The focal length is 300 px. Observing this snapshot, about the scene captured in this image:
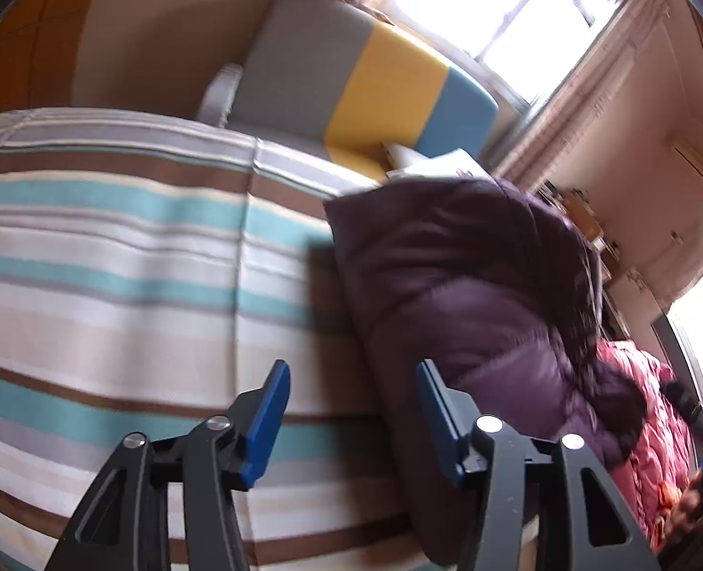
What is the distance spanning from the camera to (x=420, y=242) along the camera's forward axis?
23.5 cm

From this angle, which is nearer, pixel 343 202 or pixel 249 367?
pixel 249 367

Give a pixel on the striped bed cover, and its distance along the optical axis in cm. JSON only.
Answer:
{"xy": [110, 269], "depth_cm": 17.3}

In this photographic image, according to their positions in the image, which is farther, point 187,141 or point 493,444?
point 187,141

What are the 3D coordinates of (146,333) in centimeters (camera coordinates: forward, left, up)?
(16.5, 13.8, -3.1)

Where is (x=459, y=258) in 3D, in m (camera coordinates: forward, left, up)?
(0.226, -0.085, 0.021)

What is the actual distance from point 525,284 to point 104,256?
13.38 inches

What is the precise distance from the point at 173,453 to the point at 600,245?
257.6 cm

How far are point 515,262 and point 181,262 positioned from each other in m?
0.27

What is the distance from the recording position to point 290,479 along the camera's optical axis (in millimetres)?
155

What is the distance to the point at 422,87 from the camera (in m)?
0.94

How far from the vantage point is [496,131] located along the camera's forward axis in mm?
1415

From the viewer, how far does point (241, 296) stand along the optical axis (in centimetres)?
22.1

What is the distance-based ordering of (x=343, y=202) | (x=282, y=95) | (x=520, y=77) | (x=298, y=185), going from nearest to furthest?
(x=343, y=202), (x=298, y=185), (x=282, y=95), (x=520, y=77)

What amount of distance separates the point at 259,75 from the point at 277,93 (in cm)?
9.1

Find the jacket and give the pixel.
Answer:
(474,298)

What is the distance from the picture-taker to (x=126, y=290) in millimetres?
173

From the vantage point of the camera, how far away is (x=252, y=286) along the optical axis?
9.11 inches

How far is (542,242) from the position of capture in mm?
220
